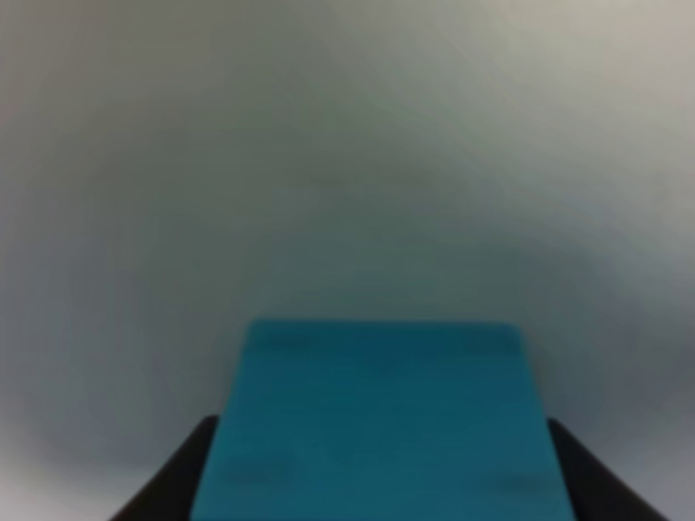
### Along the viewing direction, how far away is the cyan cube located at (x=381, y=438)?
The cyan cube located at (x=381, y=438) sits about 3.8 inches away.

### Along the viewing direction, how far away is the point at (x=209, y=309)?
The point at (x=209, y=309) sits about 4.9 inches away.

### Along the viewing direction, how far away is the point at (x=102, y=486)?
The point at (x=102, y=486) sits about 5.6 inches away.

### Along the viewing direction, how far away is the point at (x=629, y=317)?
The point at (x=629, y=317) sits about 4.9 inches away.

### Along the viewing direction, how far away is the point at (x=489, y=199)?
The point at (x=489, y=199) sits about 4.5 inches away.

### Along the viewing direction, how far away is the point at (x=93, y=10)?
The point at (x=93, y=10) sits about 4.1 inches away.

